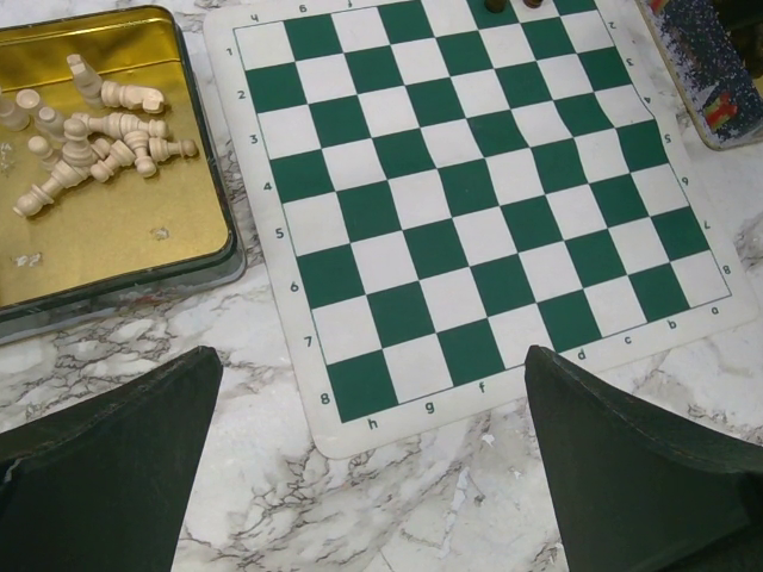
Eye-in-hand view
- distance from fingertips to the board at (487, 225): 0.24 m.
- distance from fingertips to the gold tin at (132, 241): 0.24 m.
